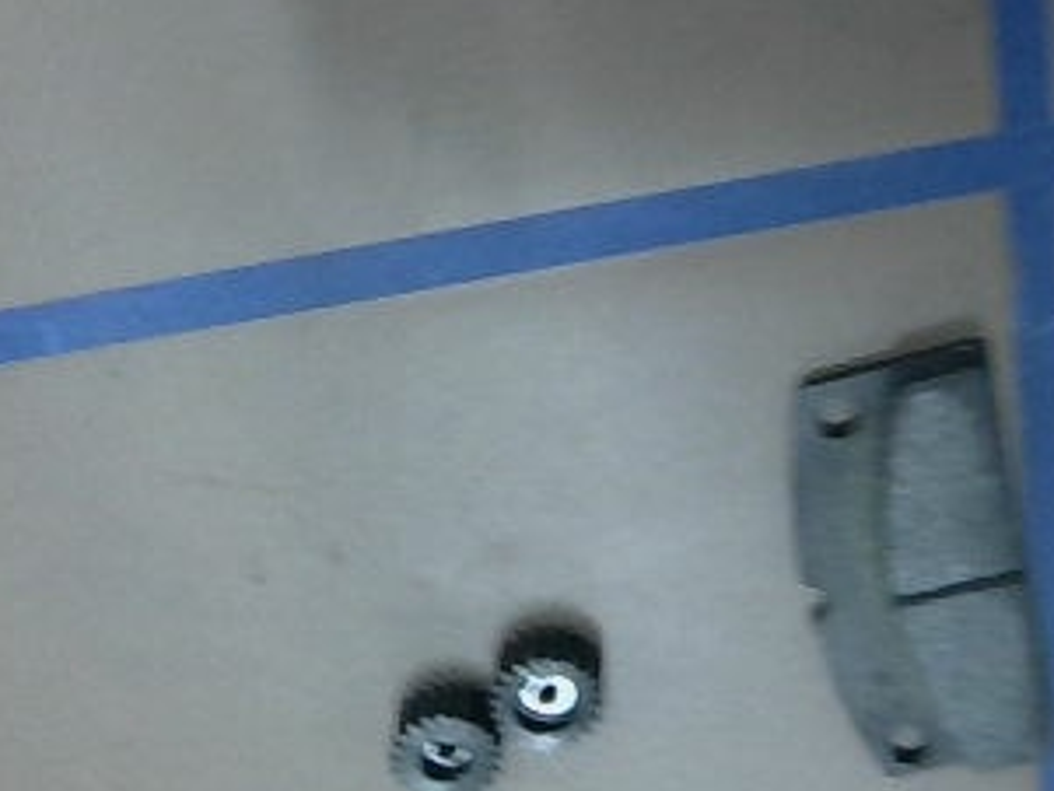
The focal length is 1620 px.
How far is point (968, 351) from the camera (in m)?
0.29
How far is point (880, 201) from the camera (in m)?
0.28
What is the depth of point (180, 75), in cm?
26.5
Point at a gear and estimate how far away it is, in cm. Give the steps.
Position in the image: (446, 750)
Opposite edges: (393, 740), (498, 740)
Span in the image = 498 - 393 = 105 px
Real span ~ 2.0 cm
Distance from the camera = focal length * real span / span in the image = 1620 * 2.0 / 105 = 30.9 cm
